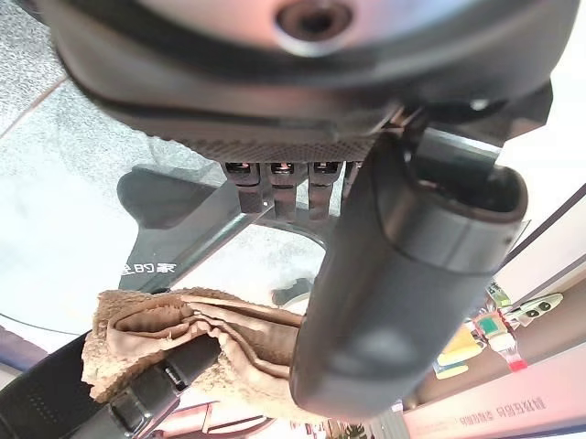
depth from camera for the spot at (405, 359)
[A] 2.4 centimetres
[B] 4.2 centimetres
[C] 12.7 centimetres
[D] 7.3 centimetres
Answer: [D]
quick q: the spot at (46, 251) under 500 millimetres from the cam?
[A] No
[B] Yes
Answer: [A]
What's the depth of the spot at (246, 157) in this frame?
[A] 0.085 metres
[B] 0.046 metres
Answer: [A]
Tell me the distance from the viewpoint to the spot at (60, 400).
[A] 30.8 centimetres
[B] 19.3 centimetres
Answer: [B]
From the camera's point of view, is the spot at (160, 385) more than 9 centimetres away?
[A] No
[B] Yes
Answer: [B]
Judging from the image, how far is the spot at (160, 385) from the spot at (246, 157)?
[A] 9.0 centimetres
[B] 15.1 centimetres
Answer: [B]
